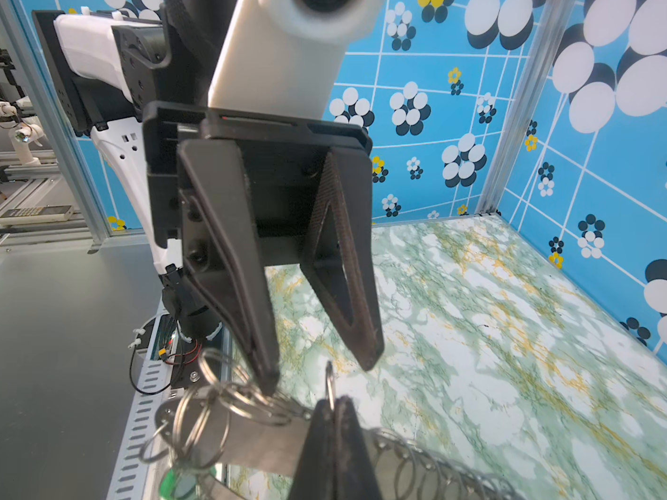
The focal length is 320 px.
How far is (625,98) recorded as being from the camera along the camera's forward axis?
59.2cm

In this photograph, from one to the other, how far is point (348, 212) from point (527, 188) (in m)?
0.867

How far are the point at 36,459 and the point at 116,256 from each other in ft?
1.234

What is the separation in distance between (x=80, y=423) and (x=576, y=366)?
74.7cm

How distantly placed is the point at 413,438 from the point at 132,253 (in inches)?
25.40

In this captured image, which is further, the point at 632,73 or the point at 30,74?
the point at 632,73

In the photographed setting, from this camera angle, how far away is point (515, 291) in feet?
2.183

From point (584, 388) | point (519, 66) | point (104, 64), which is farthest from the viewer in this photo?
point (519, 66)

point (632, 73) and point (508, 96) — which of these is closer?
point (632, 73)

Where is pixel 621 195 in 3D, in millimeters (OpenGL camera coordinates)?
(558, 100, -619)

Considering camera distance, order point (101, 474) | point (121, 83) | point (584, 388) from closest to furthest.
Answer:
1. point (121, 83)
2. point (101, 474)
3. point (584, 388)

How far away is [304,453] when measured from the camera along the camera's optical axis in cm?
7.2

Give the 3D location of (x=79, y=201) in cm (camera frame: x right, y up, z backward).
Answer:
(-53.9, 9.8, -66.4)

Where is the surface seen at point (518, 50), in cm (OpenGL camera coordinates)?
(42.6, 43.6, -72.1)

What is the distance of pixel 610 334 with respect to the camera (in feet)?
1.933

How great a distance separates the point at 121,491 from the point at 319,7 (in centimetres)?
50.4

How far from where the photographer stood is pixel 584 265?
704mm

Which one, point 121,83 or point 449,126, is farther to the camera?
point 449,126

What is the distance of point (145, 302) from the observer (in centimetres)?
59.3

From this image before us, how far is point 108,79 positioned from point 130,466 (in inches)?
16.55

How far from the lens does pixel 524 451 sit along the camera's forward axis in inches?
17.17

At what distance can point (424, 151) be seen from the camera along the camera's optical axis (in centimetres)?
81.4

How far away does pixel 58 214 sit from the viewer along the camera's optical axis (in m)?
0.769
